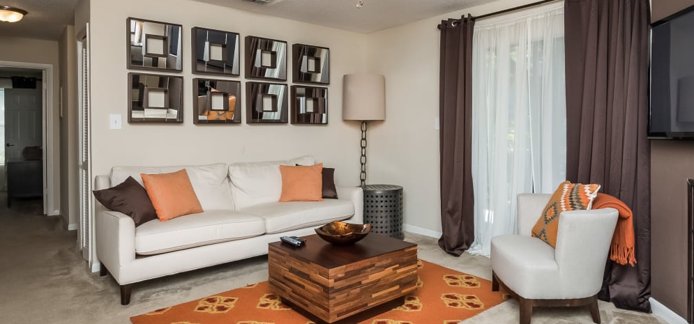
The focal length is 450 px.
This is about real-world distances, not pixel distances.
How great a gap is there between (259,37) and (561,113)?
9.50 feet

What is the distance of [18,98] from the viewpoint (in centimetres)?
818

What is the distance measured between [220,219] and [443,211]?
2044 millimetres

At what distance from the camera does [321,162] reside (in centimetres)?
490

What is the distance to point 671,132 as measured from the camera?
242cm

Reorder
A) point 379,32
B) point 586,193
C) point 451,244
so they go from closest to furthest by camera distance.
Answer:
point 586,193 → point 451,244 → point 379,32

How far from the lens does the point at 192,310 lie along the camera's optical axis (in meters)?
2.88

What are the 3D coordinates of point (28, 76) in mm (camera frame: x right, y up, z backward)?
(-5555, 1508, -8180)

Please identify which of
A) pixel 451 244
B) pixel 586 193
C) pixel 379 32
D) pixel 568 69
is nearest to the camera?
pixel 586 193

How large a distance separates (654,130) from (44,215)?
6967 millimetres

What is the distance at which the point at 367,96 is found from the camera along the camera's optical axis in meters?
4.80

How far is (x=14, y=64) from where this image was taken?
228 inches

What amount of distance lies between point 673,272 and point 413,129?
2.73 m

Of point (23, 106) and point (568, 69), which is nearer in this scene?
point (568, 69)

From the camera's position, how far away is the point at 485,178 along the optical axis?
4061mm

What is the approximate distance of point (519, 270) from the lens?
2.52 metres

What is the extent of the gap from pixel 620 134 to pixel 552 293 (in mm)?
1202

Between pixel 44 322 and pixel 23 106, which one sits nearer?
pixel 44 322

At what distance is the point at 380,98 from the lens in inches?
191

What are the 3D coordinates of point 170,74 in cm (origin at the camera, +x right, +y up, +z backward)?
(-152, 76, -398)

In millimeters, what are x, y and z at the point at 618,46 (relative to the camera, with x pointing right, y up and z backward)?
(1816, 773, -2845)

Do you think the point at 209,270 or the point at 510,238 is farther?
the point at 209,270

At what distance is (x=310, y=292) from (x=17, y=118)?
8.01m
